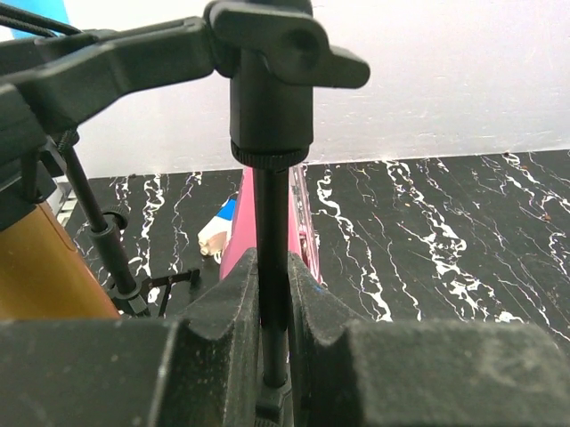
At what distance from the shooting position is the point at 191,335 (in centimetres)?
4.0

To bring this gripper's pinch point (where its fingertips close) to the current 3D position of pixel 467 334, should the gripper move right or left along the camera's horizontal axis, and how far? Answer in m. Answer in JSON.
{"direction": "right", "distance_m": 0.020}

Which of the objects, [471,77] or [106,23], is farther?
[471,77]

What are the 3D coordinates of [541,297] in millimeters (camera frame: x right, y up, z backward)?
(300, -93, -393)

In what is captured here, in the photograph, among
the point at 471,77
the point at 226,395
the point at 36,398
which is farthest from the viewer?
the point at 471,77

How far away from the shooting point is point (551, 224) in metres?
0.484

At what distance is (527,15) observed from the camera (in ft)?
1.579

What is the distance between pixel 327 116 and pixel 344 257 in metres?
0.235

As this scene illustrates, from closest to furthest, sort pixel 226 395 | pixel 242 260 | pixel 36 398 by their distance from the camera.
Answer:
pixel 36 398, pixel 226 395, pixel 242 260

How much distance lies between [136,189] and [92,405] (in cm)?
56.1

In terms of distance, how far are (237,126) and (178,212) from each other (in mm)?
441

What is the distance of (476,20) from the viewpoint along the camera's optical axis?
47.7 centimetres

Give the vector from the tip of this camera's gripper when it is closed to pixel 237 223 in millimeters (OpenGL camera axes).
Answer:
(-34, 12, -156)

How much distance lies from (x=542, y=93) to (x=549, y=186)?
0.502 ft

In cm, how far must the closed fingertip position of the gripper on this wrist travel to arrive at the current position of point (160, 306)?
27.3

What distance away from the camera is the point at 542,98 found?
1.860ft

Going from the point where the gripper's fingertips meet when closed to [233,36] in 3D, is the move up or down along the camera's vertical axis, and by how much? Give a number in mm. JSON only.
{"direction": "up", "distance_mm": 56}

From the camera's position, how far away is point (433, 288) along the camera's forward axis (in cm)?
40.3

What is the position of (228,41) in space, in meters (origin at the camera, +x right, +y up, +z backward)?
(-0.011, 0.037, -0.073)

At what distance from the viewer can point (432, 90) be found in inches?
21.16

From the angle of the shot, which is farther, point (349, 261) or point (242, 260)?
point (349, 261)

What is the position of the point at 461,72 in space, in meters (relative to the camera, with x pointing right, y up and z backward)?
(0.278, 0.218, -0.523)

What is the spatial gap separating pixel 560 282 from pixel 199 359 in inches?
19.90

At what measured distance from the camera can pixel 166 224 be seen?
19.23 inches

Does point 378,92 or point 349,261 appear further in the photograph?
point 378,92

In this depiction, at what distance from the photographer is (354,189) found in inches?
21.46

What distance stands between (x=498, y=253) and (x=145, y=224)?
47.2cm
